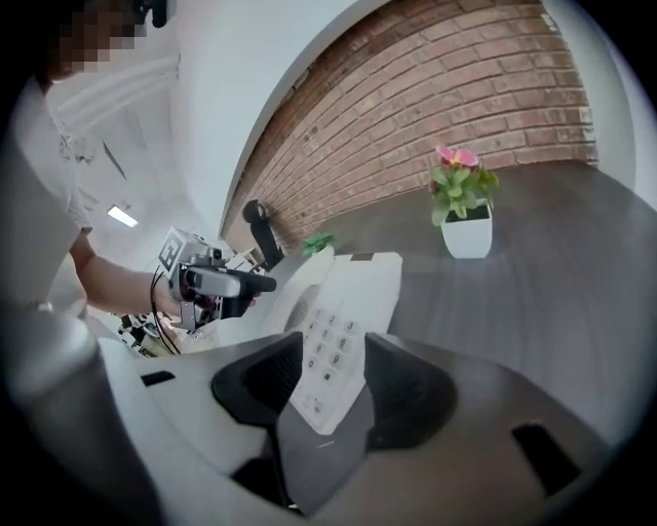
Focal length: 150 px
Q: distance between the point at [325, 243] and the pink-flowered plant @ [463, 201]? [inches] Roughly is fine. 13
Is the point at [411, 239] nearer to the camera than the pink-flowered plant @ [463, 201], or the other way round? pink-flowered plant @ [463, 201]
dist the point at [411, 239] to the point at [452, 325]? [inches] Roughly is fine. 8
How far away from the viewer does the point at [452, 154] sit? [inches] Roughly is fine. 6
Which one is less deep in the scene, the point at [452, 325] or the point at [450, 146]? point at [452, 325]
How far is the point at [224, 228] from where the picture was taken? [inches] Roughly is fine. 114
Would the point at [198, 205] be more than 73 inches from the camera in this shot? Yep
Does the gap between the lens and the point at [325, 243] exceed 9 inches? Yep
